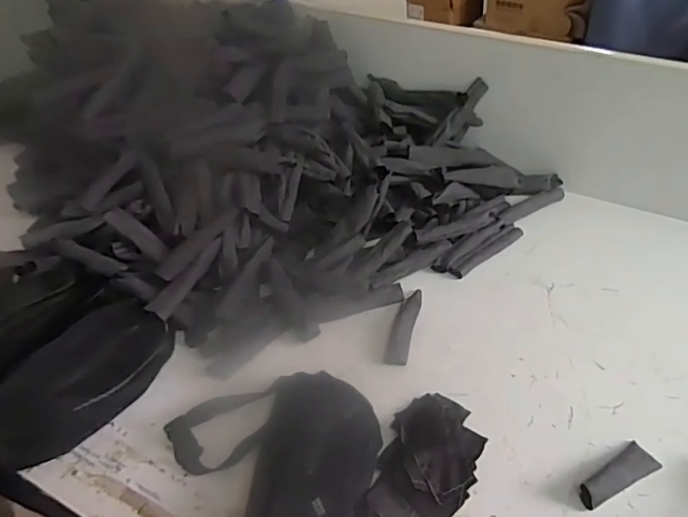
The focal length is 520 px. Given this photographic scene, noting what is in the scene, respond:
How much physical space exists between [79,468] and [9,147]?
0.95 metres

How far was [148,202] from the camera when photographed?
0.91 meters

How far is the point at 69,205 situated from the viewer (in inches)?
37.63

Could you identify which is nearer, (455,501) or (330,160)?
(455,501)

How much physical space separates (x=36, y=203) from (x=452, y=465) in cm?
95.3

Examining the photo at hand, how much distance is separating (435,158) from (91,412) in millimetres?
673

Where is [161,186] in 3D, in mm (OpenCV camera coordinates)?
(-285, -109, 902)

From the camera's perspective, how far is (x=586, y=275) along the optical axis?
813mm

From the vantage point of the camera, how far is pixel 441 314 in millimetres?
777

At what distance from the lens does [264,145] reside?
892 mm

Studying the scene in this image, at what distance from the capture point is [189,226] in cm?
85.4

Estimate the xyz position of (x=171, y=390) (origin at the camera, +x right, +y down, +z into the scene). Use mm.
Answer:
(-232, 183, 728)

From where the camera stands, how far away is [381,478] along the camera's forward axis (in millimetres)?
582

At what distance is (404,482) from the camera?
0.58m

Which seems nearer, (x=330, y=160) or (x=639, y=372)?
(x=639, y=372)

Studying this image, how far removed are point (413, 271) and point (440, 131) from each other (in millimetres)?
301

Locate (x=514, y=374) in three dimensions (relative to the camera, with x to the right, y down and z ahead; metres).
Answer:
(0.236, 0.159, 0.682)

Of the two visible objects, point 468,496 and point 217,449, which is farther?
point 217,449

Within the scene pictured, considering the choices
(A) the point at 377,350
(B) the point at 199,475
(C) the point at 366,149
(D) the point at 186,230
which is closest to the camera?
(B) the point at 199,475

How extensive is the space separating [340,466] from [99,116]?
2.288 ft

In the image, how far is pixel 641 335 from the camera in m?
0.69

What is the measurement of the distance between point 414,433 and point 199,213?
18.74 inches

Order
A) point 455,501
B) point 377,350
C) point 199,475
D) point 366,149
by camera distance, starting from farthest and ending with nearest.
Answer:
point 366,149 → point 377,350 → point 199,475 → point 455,501
